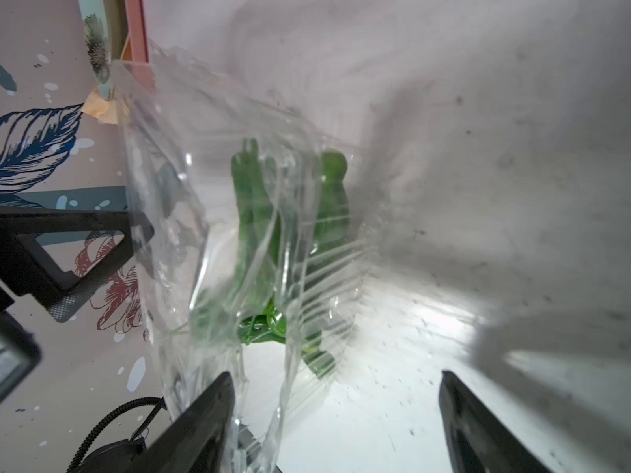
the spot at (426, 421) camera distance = 12.0 centimetres
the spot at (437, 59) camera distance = 8.7 centimetres
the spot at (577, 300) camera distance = 7.2 centimetres
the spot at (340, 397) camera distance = 16.4 centimetres
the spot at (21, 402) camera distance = 49.0 centimetres
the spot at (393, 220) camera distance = 11.3 centimetres
